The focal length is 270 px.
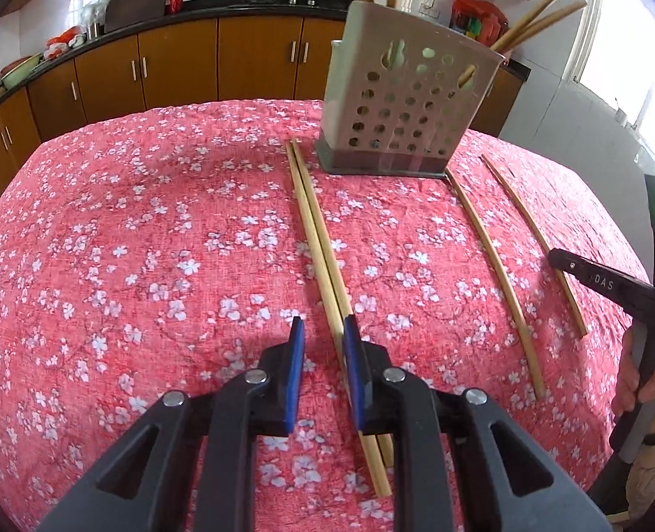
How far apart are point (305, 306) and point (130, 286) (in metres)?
0.106

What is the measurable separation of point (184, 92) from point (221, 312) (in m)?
1.339

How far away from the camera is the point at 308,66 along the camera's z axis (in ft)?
3.389

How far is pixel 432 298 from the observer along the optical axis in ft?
0.525

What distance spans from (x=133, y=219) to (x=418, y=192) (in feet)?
0.763

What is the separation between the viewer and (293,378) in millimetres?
80

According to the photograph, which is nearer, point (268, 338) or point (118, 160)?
point (268, 338)

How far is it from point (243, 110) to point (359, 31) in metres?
0.196

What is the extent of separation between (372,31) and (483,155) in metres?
0.276

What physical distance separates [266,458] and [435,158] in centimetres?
26.5

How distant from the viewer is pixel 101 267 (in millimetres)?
131

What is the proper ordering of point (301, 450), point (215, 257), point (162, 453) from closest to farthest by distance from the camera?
point (162, 453) < point (301, 450) < point (215, 257)

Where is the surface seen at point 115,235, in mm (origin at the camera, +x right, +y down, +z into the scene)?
(-149, -20, 146)

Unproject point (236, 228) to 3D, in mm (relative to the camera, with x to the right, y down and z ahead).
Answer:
(-59, -24, 167)

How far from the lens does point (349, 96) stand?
16.4 centimetres

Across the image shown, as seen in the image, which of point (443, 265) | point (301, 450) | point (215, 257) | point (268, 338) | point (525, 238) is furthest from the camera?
point (525, 238)

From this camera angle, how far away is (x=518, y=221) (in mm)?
238

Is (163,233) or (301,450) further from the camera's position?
(163,233)

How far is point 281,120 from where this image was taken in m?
0.267

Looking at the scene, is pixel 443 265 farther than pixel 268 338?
Yes

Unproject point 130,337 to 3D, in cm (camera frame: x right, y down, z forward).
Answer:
(-10.5, 3.9, 11.3)

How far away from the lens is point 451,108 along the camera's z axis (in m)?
0.181

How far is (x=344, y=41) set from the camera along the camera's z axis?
0.137 metres
